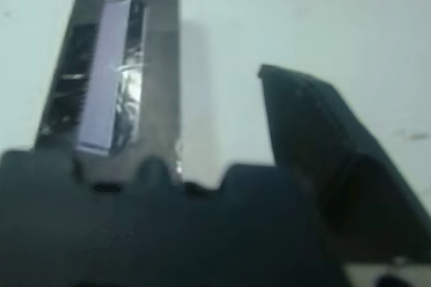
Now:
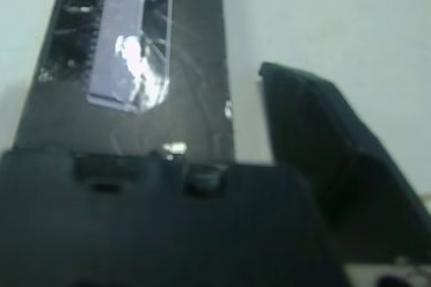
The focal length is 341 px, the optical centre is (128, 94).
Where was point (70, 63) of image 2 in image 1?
[64, 119]
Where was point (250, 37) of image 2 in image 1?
[210, 90]
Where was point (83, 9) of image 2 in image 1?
[76, 76]
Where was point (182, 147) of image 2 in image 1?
hidden
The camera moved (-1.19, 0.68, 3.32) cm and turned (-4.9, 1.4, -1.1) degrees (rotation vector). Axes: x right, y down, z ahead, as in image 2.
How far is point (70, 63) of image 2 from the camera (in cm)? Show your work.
Match in image 1: (64, 119)
Lens distortion: small
Corrected for the turn = (64, 119) rotated by (4.9, -1.4, 1.1) degrees = (55, 89)
Shift in y = 89 − 63 = 26 px
Pixels from centre = 89 − 94 = -5 px
Depth = (focal length × move down − pixels from centre × move ahead) ÷ shift = (341 × 0.68 − (-5) × 3.32) ÷ 26 = (231.88 − (-16.6)) ÷ 26 = 248.48 ÷ 26 = 9.6 cm
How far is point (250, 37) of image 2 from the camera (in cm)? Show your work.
Match in image 1: (210, 90)
Lens distortion: small
Corrected for the turn = (210, 90) rotated by (4.9, -1.4, 1.1) degrees = (202, 62)
Shift in x = 202 − 250 = -48 px
Pixels from centre = 202 − 128 = 74 px
Depth = (focal length × move right − pixels from centre × move ahead) ÷ shift = (341 × (-1.19) − 74 × 3.32) ÷ (-48) = (-405.79 − 245.68) ÷ (-48) = -651.47 ÷ (-48) = 13.6 cm
